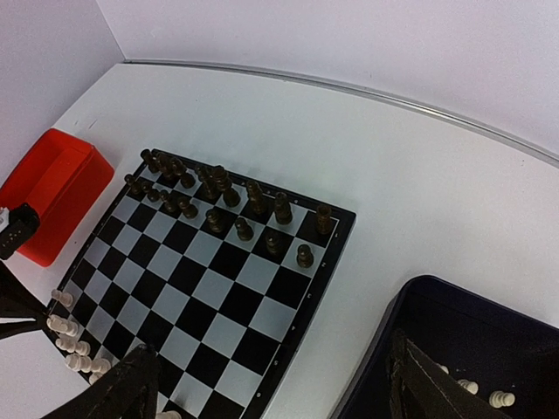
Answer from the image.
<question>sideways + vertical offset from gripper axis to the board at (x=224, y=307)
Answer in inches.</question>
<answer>2 inches left and 4 inches down.</answer>
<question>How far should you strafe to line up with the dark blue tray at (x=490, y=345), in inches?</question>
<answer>8 inches right.</answer>
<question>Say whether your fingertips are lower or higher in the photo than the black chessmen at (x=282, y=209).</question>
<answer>Lower.</answer>
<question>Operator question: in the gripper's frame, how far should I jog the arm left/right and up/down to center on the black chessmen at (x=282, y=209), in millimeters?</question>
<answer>11 millimeters right and 33 millimeters down.</answer>
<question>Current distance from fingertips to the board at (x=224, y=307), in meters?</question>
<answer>Roughly 0.18 meters.</answer>
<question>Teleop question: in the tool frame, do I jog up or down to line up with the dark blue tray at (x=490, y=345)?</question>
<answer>Down.</answer>
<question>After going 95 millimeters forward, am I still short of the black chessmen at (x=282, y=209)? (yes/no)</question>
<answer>Yes.</answer>
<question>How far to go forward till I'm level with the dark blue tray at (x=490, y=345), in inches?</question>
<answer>Roughly 3 inches.</answer>
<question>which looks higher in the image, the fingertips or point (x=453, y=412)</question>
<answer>The fingertips.</answer>
